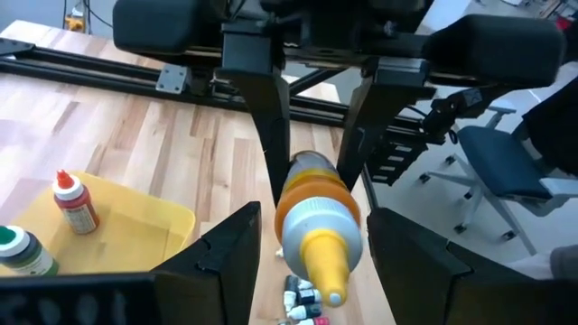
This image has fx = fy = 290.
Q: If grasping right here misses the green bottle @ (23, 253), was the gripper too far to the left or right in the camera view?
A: right
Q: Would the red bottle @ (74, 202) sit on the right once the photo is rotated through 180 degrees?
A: yes
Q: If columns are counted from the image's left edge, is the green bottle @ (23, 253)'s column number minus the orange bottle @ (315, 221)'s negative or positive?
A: negative
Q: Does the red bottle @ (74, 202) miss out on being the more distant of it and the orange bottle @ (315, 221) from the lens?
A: no
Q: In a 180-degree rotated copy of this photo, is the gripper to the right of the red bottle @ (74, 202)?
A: no
